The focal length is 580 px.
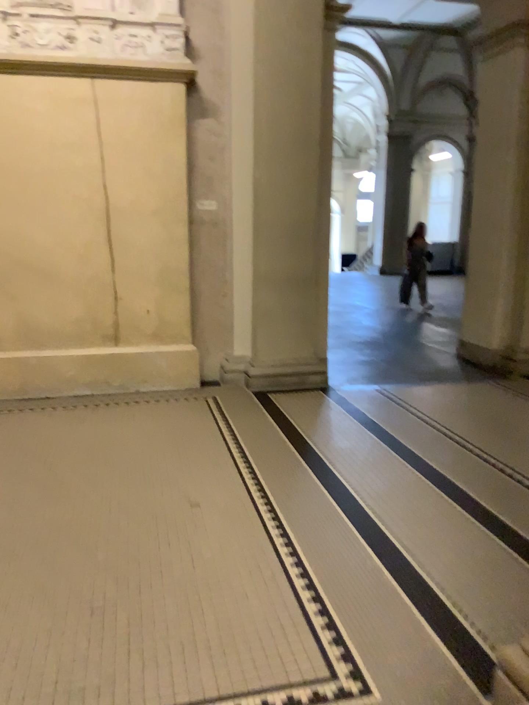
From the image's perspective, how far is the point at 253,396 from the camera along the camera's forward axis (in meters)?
4.88

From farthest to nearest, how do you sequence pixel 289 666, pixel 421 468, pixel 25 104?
pixel 25 104
pixel 421 468
pixel 289 666

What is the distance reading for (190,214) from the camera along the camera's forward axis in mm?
4898

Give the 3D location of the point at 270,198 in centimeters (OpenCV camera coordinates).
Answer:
(4, -128, 491)

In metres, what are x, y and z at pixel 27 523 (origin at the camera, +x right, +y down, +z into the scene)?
(-1.15, 0.83, 2.80)

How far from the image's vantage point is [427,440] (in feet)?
12.9

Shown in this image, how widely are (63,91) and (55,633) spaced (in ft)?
13.0

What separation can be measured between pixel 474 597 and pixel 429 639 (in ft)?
1.05

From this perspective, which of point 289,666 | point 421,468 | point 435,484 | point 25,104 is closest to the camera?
point 289,666

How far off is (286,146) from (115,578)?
12.1 ft

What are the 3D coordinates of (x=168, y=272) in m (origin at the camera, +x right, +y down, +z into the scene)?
(-0.83, -0.66, 4.95)

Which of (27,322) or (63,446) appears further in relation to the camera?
(27,322)

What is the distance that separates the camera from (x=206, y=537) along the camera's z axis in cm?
266

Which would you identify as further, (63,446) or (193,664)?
(63,446)

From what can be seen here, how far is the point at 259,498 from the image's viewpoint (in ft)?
9.99

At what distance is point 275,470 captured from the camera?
11.1 feet

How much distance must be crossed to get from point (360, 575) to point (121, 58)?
412cm

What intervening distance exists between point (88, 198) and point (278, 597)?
361cm

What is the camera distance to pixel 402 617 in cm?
213

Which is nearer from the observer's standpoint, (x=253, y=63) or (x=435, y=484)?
(x=435, y=484)

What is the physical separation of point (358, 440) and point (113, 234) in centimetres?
261

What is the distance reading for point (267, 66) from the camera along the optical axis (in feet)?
15.4

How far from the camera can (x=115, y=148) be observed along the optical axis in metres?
4.67
